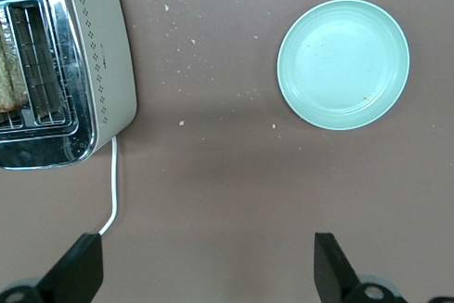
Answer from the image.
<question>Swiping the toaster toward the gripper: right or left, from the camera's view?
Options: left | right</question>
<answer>right</answer>
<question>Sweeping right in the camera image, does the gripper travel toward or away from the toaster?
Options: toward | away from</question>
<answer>away from</answer>
